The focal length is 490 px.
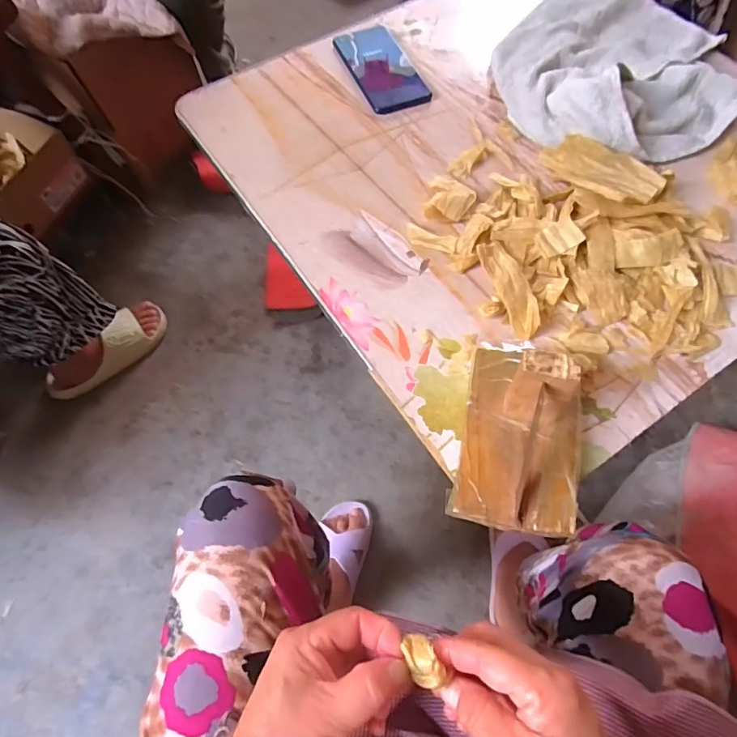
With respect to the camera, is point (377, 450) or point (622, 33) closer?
point (622, 33)

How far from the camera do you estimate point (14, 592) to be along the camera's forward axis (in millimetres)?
786

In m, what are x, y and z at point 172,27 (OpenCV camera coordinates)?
(-0.362, -0.628, 0.909)

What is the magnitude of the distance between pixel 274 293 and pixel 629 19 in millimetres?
728

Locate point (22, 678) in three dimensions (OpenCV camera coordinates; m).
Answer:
(-0.514, 0.460, 0.733)

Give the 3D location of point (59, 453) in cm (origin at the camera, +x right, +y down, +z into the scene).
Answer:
(-55.7, 15.4, 89.1)

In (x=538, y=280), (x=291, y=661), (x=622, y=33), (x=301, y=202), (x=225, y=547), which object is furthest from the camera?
(x=622, y=33)

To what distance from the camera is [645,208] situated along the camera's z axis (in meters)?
0.462

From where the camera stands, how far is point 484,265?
0.453m

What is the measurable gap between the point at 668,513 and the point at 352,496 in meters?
0.464

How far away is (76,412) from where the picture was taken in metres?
0.916

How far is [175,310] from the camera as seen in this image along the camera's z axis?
1.015m

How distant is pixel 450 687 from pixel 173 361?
2.711 ft

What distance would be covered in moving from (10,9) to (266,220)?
2.403 ft

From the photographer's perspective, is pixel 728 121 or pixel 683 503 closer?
pixel 728 121

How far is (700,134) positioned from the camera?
525 millimetres

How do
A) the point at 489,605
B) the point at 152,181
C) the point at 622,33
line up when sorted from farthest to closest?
the point at 152,181
the point at 489,605
the point at 622,33

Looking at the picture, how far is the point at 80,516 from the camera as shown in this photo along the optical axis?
0.841 metres

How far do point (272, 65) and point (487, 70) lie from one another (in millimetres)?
258

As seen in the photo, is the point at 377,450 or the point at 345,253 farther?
the point at 377,450

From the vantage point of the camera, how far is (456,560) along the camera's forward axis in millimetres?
786

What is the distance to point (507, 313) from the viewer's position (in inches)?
17.32

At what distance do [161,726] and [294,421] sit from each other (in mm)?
571
